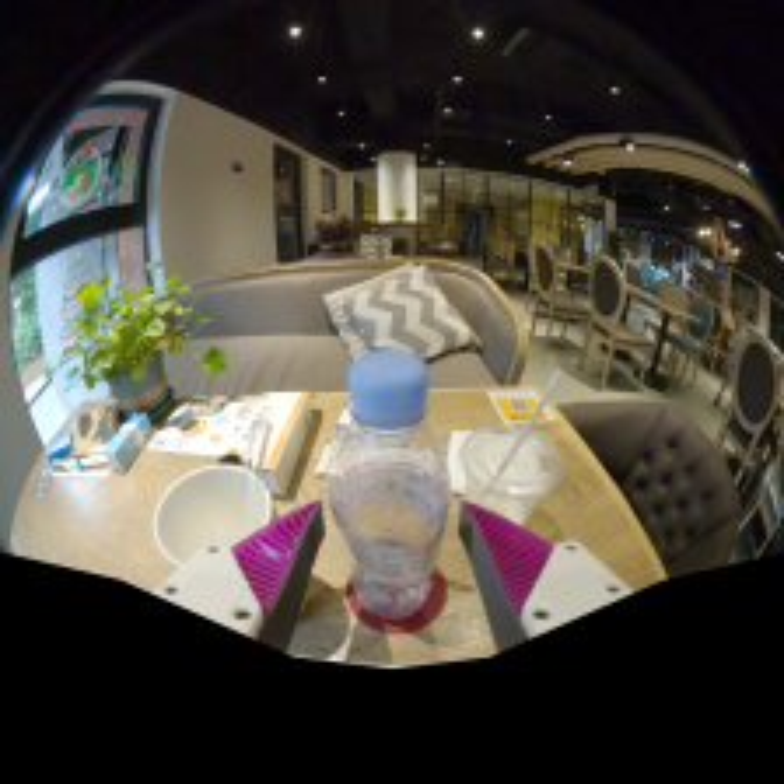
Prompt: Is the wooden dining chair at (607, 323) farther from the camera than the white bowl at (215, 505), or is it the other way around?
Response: the wooden dining chair

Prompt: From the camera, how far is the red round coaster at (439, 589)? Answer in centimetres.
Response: around 23 cm

